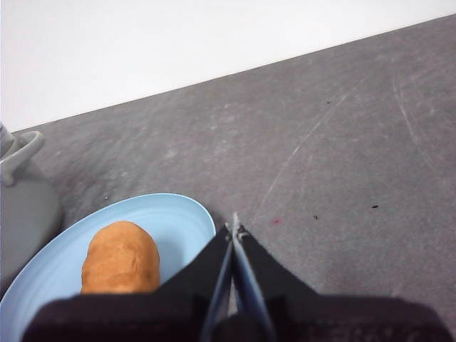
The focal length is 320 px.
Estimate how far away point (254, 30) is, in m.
0.707
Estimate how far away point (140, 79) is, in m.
0.782
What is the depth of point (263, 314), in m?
0.075
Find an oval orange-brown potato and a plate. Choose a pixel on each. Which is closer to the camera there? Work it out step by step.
Oval orange-brown potato: at (122, 260), depth ~ 23.9 cm
Plate: at (181, 227), depth ~ 32.9 cm
Compare the depths: 23.9 < 32.9
Closer to the camera: oval orange-brown potato
